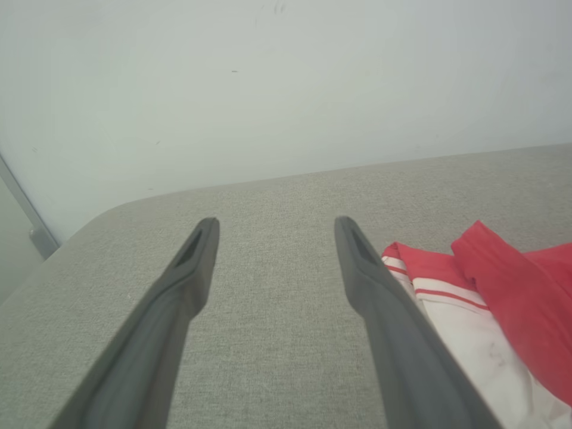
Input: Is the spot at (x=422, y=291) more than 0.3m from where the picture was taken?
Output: No.
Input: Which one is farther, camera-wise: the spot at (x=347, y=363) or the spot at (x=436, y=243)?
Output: The spot at (x=436, y=243).
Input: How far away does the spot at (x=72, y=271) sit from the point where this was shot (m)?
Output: 0.357m.
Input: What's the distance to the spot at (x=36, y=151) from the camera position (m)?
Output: 0.690m.
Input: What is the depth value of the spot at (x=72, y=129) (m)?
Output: 0.656m.
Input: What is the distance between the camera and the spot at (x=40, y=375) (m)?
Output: 0.236m.
